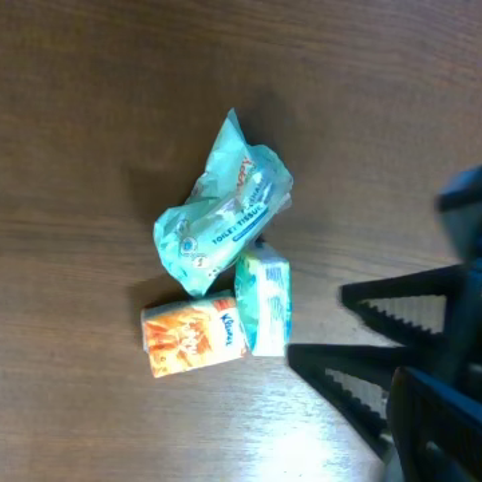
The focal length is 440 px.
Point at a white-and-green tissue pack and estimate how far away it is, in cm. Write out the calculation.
Pixel: (264, 307)
Edges: (263, 241), (263, 355)
Apparent size = 355 − 241 = 114 px
Physical size ≈ 8.5 cm
Distance = focal length × physical size ÷ apparent size = 440 × 8.5 ÷ 114 = 32.8 cm
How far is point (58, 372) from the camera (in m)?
0.356
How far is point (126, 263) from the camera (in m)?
0.338
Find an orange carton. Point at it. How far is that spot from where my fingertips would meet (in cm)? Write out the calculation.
Where the fingertips would meet: pixel (173, 395), depth ≈ 9.5 cm
Orange carton: pixel (190, 339), depth ≈ 33.3 cm
Ahead = object depth − fingertip depth = 33.3 − 9.5 = 23.8 cm
Right of the fingertips ≈ 1.1 cm
Down from the fingertips ≈ 4.1 cm
Straight-line distance = √(ahead² + right² + down²) = √(23.8² + 1.1² + 4.1²) = 24.2 cm
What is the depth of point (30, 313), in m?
0.340
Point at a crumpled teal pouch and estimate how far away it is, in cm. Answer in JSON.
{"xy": [220, 221], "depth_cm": 29.4}
